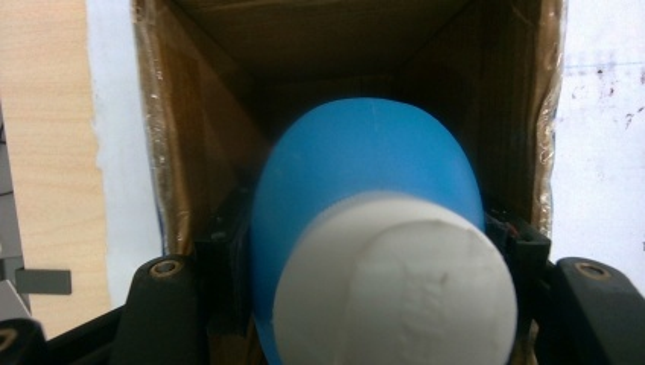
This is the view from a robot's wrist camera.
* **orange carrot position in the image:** not in the image
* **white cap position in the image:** x=399, y=288
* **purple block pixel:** not visible
